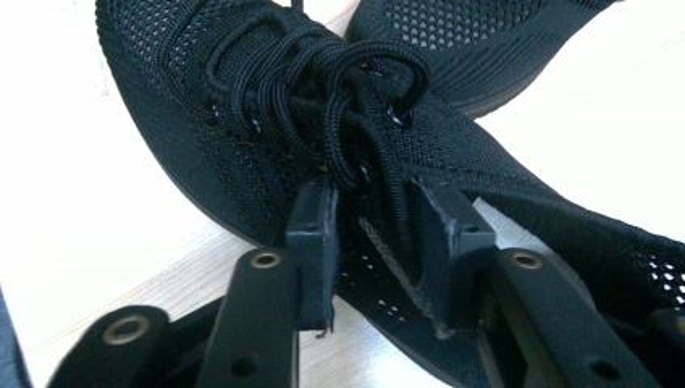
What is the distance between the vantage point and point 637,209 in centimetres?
19.7

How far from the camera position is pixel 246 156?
154mm

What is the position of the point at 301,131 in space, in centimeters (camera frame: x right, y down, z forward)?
(-1.5, -2.4, 13.7)

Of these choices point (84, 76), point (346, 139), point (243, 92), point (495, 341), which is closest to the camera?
point (495, 341)

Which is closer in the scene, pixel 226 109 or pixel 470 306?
pixel 470 306

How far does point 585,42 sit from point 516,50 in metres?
0.08

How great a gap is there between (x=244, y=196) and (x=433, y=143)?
85 millimetres

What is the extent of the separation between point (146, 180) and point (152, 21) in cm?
7.9

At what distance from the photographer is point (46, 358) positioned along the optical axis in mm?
166

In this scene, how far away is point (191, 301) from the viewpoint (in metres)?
0.17

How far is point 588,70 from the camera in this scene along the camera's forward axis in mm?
215

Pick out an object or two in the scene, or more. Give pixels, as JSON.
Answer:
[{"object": "black mesh shoe", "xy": [267, 122]}]

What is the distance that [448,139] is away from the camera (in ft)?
0.43

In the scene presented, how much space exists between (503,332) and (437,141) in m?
0.07

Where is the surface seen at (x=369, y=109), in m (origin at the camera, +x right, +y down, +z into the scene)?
(0.010, -0.029, 0.122)

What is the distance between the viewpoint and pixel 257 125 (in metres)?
0.15

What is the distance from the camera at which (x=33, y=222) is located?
179 millimetres

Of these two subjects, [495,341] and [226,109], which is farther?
[226,109]
